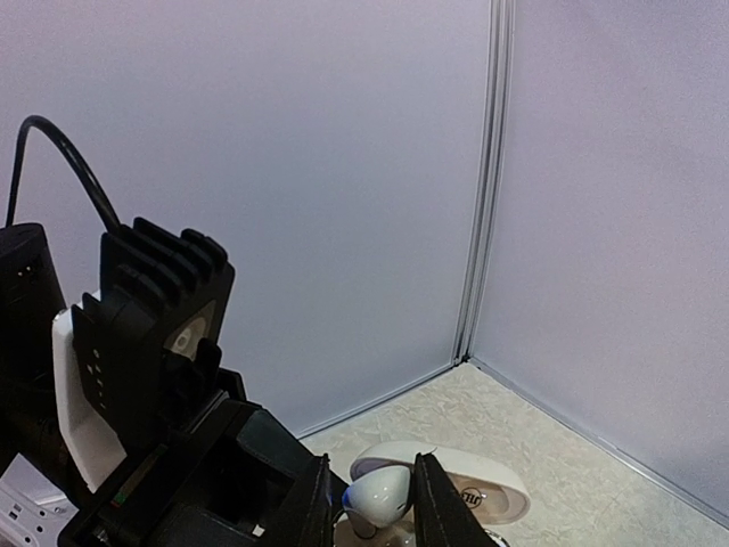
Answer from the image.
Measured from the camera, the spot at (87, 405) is 84 mm away.
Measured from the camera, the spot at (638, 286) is 509 mm away.
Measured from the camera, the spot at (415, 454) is 99 mm away.
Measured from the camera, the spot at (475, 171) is 699 mm away.
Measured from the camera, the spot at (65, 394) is 76 mm away.
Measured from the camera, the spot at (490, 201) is 717 mm away.
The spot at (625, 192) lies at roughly 500 mm from the camera.
